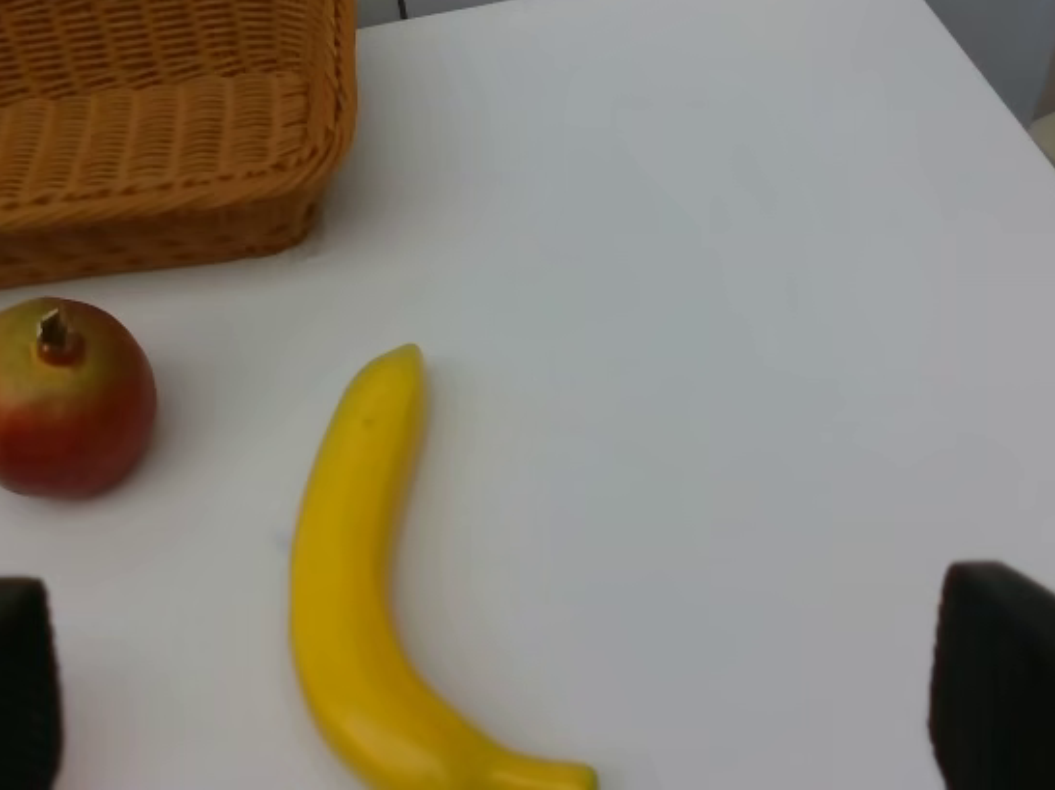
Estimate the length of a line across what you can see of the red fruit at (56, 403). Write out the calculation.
Actual size ≈ 7.6 cm
Edges: (9, 308), (102, 493)
Size in pixels = √((102 − 9)² + (493 − 308)²) = 207 px
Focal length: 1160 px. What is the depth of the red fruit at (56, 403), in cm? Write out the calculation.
Distance = focal length × actual size / size in pixels = 1160 × 7.6 / 207 = 42.6 cm
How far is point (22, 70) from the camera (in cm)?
63.1
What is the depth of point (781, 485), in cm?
42.5
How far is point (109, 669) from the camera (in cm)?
40.7
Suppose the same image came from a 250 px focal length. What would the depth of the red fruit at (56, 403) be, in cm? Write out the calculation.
Distance = focal length × actual size / size in pixels = 250 × 7.6 / 207 = 9.2 cm
